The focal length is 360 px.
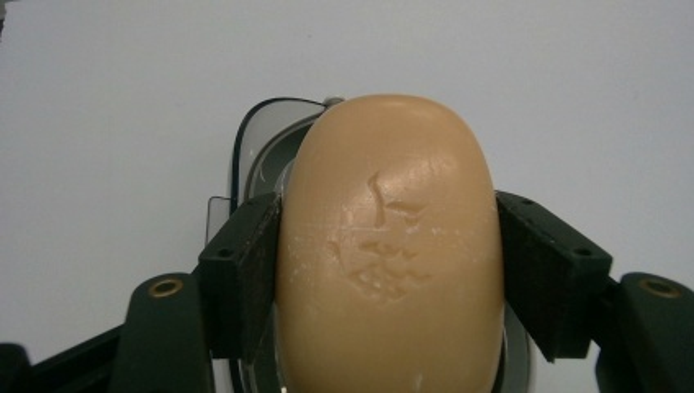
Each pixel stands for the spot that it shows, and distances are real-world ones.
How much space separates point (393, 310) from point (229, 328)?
0.108 feet

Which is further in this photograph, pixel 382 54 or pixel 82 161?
pixel 382 54

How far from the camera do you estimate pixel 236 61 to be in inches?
9.15

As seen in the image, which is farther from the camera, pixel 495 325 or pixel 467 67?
pixel 467 67

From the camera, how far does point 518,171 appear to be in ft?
0.62

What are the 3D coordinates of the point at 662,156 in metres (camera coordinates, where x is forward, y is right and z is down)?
(0.196, 0.176, -0.023)

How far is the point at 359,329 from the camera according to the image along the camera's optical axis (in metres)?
0.07

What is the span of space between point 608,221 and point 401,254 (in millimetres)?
154

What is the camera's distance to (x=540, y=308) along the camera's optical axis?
75 mm

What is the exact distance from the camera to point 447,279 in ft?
0.25

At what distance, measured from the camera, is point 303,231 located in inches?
3.26

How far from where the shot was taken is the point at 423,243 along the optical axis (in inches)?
3.08

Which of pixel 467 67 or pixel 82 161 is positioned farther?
pixel 467 67

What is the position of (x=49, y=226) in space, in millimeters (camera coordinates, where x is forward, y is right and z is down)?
(171, -145, 15)

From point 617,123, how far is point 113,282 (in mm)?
282

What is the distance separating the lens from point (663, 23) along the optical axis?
25.7cm

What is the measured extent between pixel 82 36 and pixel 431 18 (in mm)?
245
